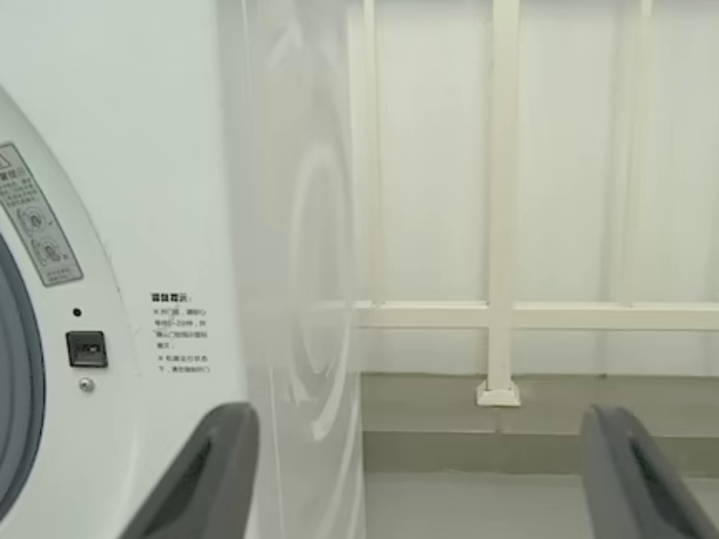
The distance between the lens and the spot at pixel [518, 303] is 123.2 cm.
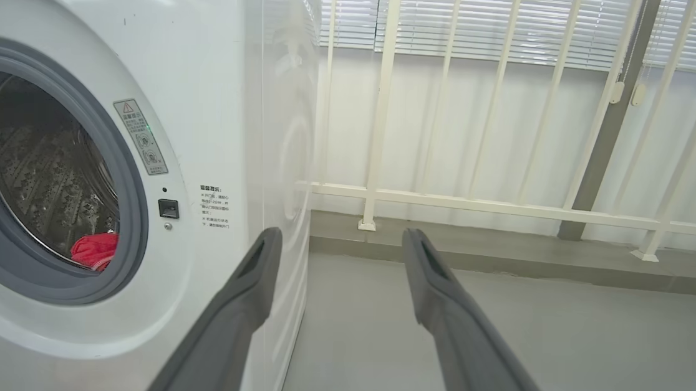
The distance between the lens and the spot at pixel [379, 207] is 129.8 cm.
